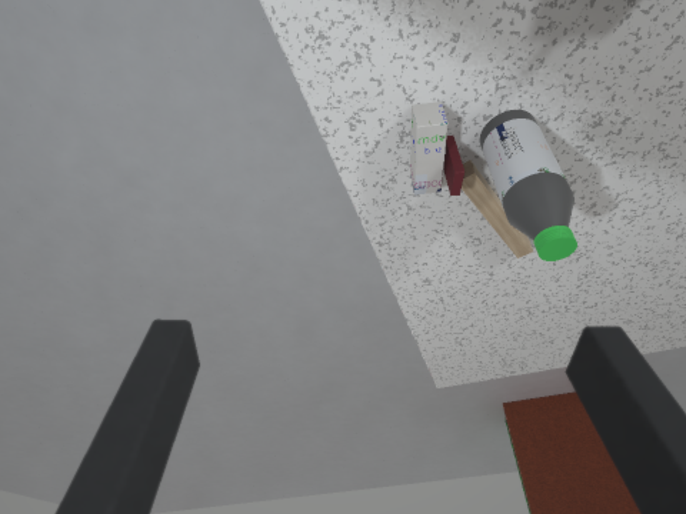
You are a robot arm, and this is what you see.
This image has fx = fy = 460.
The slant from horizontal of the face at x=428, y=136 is 0 degrees.
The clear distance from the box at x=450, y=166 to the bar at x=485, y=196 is 1.6 cm.
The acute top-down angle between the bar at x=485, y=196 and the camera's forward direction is 36 degrees.
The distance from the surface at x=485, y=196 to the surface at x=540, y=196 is 12.9 cm.
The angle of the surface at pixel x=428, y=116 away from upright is 0 degrees.
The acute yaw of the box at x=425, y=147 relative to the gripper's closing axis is 83 degrees.
